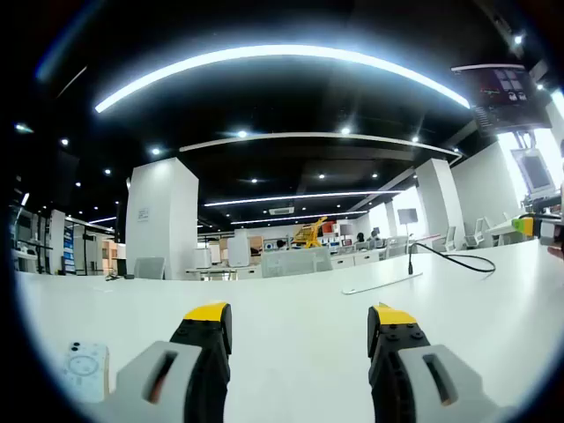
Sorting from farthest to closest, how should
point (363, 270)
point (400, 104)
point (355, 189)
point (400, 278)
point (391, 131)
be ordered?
point (355, 189) → point (391, 131) → point (400, 104) → point (363, 270) → point (400, 278)

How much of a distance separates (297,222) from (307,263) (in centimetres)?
478.7

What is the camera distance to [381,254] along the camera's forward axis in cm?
260.7

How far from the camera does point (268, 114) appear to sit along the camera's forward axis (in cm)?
243.7

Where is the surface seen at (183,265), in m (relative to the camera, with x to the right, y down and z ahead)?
(-1.721, 0.761, 2.430)

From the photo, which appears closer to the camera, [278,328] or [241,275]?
[278,328]

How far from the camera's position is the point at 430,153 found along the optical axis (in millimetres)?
3361

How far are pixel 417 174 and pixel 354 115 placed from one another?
255.1cm

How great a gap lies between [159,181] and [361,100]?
127.69 inches

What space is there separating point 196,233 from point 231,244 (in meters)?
1.218

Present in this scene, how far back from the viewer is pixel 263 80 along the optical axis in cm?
182.4

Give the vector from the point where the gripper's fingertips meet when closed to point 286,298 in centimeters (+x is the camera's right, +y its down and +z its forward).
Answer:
(-2.4, 20.1, 41.0)

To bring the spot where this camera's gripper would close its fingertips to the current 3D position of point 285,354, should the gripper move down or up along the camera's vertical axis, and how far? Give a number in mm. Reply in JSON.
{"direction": "down", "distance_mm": 145}

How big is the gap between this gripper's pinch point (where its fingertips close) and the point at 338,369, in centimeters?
14.4

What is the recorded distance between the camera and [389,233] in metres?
5.930

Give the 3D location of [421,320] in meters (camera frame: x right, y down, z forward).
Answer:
(0.206, 0.170, 0.217)

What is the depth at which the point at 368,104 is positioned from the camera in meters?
2.267

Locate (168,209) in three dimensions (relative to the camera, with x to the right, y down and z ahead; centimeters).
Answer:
(-181.5, -10.0, 222.5)

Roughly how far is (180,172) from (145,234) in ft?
3.728

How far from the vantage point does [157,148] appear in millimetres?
2106

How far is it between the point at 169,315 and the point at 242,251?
2.026 meters

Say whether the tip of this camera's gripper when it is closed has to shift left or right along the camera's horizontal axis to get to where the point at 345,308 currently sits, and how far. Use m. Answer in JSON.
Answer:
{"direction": "right", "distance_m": 0.113}

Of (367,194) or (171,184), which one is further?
(367,194)

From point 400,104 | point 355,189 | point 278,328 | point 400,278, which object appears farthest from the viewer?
point 355,189

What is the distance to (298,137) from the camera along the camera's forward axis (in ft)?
10.113

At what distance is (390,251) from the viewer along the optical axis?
2.468 meters

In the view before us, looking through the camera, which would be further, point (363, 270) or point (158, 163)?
point (158, 163)
